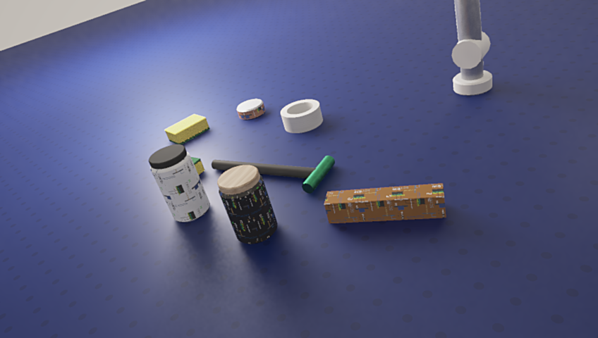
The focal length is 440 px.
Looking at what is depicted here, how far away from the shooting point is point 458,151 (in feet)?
3.087

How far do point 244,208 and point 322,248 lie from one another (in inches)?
6.13

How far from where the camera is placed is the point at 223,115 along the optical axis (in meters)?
1.447

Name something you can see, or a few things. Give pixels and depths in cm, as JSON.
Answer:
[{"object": "can", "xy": [251, 109], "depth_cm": 134.1}, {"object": "jar", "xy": [179, 183], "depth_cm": 90.2}, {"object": "hammer", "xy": [285, 170], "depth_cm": 100.1}]

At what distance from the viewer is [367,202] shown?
0.789 meters

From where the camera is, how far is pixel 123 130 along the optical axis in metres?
1.552

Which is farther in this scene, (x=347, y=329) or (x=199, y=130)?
(x=199, y=130)

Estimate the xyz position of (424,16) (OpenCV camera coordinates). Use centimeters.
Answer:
(52.8, -64.4, 187.0)

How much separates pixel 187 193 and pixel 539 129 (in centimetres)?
75.1

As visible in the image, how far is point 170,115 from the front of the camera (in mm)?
1566

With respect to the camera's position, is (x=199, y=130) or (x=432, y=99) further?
(x=199, y=130)

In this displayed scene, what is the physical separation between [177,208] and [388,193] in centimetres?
44.0

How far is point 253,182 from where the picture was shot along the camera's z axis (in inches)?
30.80

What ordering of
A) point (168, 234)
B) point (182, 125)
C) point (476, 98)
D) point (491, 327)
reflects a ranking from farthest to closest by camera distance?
point (182, 125) → point (476, 98) → point (168, 234) → point (491, 327)

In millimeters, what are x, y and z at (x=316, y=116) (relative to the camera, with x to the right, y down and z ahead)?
(47, -141, 1194)

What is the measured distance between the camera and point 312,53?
1797mm

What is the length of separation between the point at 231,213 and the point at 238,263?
0.298ft

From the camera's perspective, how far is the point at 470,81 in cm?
113.8
